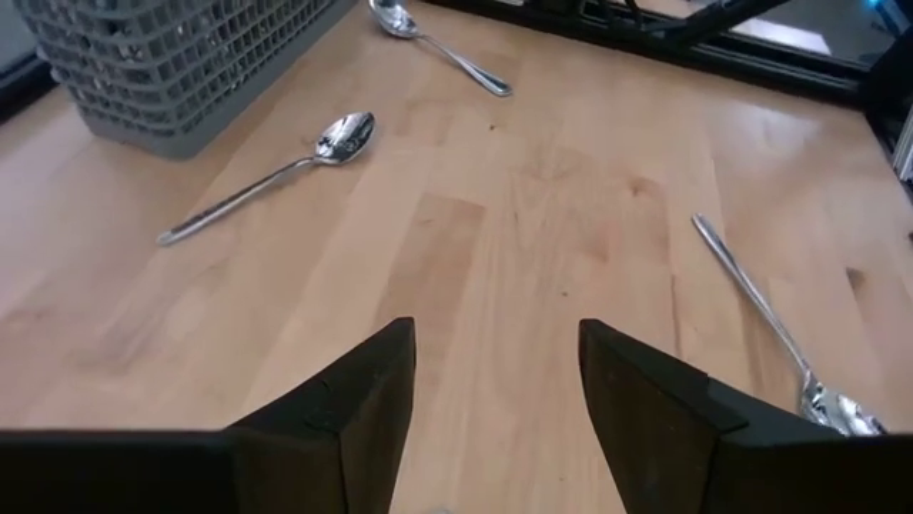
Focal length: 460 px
Question: Is the basket @ 163,63 closer to the image's left edge than to its right edge?
Answer: Yes

Question: In standard image coordinates, is the x value of the basket @ 163,63 greater than half the image width?
Answer: No

